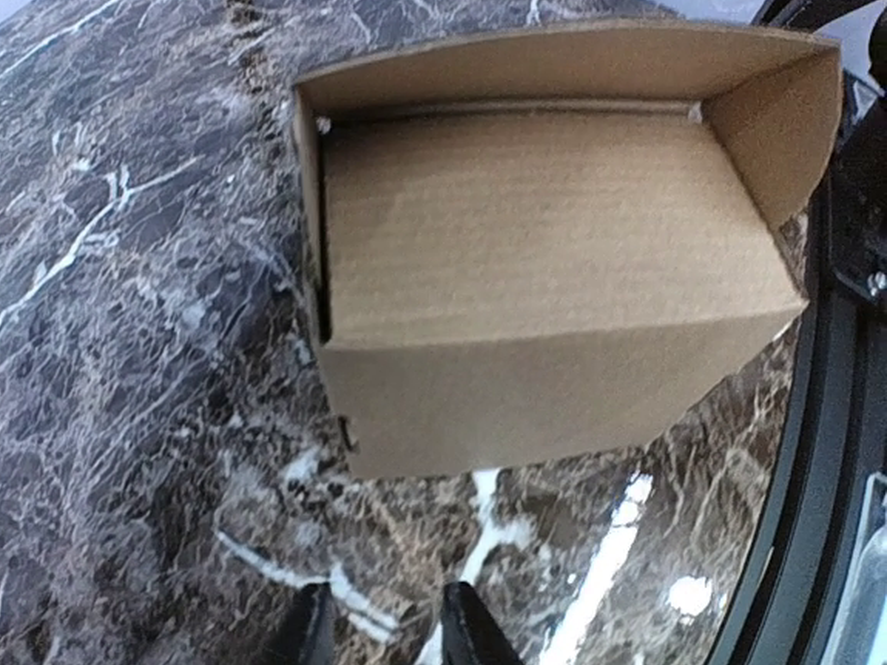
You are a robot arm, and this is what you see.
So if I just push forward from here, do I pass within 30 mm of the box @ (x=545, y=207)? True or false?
false
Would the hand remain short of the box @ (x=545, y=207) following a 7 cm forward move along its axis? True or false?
false
